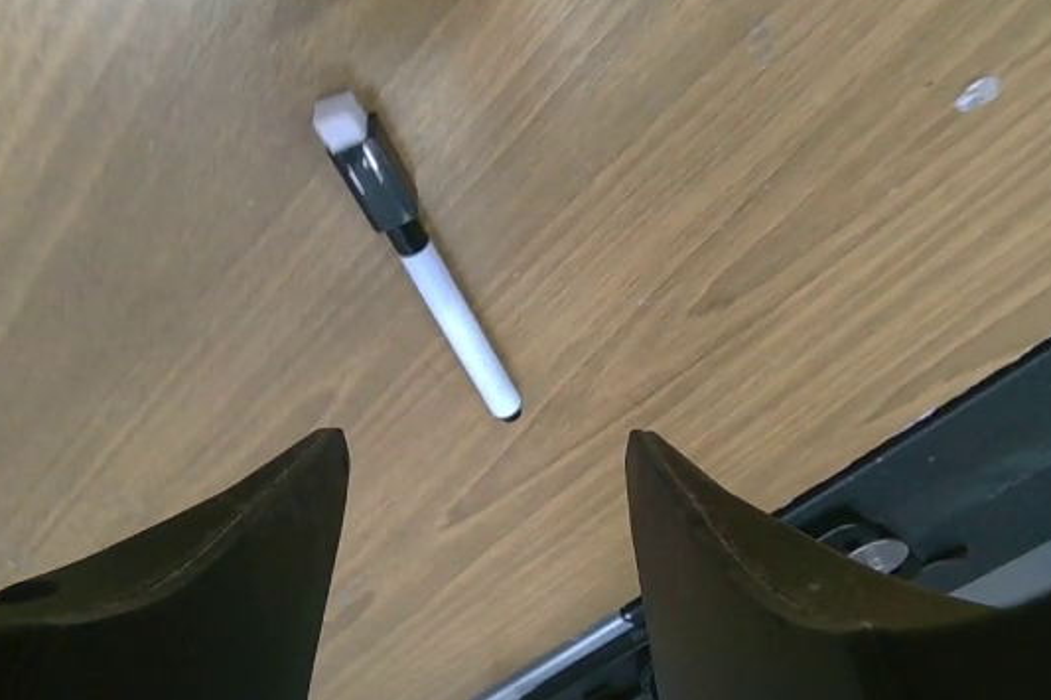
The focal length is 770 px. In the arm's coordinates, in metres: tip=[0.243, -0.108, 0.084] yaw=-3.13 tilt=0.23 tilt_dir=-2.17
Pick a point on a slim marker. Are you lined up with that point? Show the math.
Slim marker: pixel (361, 150)
Going straight down, the gripper lands at: (458, 250)
Error right in the image ≈ -0.021 m
Error up in the image ≈ 0.036 m
Image right, in the arm's axes = (cos(yaw), sin(yaw)) = (cos(-3.13), sin(-3.13)) = (-1.000, -0.012)
Image up, in the arm's axes = (-sin(yaw), cos(yaw)) = (0.012, -1.000)
Move = error right × image right + error up × image up = -0.021 × (-1.000, -0.012) + 0.036 × (0.012, -1.000) = (0.021, -0.036) m
Goal = tip + move = (0.243, -0.108) + (0.021, -0.036) = (0.264, -0.144) m
Distance to move = √(0.021² + (-0.036)²) = 0.042 m
Lined up (within 0.02 m)? 0.042 ≥ 0.02, so no
